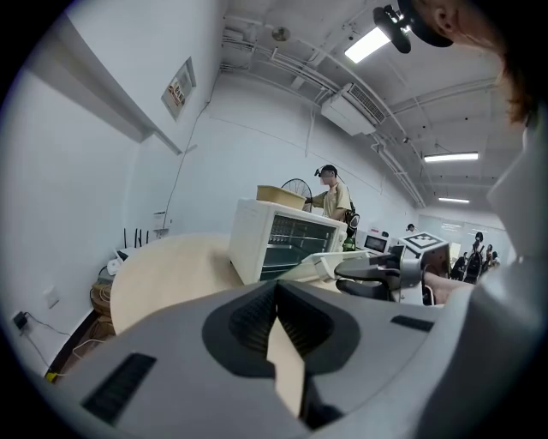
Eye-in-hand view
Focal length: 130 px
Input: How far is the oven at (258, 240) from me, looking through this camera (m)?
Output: about 0.33 m
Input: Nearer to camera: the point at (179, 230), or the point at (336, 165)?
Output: the point at (179, 230)
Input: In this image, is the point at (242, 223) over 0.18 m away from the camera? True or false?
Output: true
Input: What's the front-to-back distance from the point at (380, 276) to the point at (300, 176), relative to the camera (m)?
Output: about 1.84 m
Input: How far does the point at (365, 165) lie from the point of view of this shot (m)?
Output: about 2.51 m
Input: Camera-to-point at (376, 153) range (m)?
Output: about 2.64 m
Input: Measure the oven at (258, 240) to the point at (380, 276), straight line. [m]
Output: about 0.27 m
